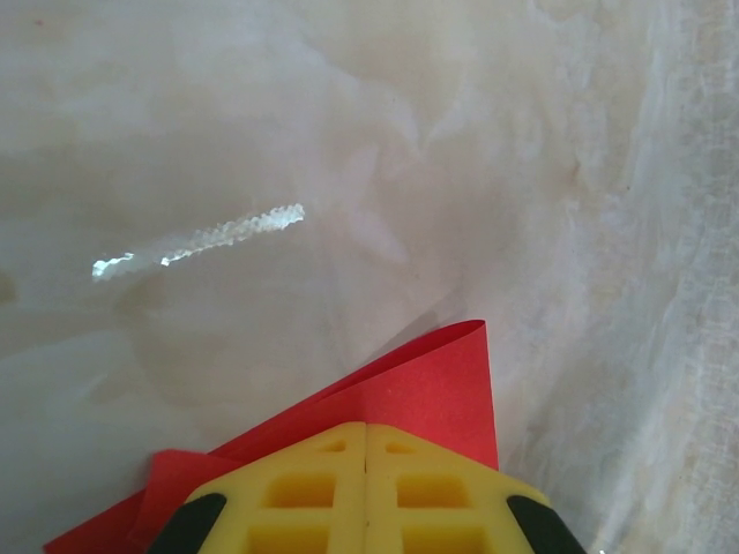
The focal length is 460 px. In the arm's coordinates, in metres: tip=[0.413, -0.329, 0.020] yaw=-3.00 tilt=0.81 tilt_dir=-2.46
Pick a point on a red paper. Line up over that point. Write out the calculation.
Red paper: pixel (427, 389)
Spot straight below the gripper: (356, 442)
Gap right in the picture ≈ 0.019 m
Gap up in the picture ≈ 0.007 m
Picture right, in the arm's axes = (cos(yaw), sin(yaw)) = (cos(-3.00), sin(-3.00)) = (-0.990, -0.141)
Picture up, in the arm's axes = (-sin(yaw), cos(yaw)) = (0.141, -0.990)
Move = gap right × picture right + gap up × picture up = 0.019 × (-0.990, -0.141) + 0.007 × (0.141, -0.990) = (-0.018, -0.010) m
Goal = tip + move = (0.413, -0.329) + (-0.018, -0.010) = (0.395, -0.339) m
Length of the move = √((-0.018)² + (-0.010)²) = 0.021 m
Lined up already (within 0.02 m)? 0.021 ≥ 0.02, so no
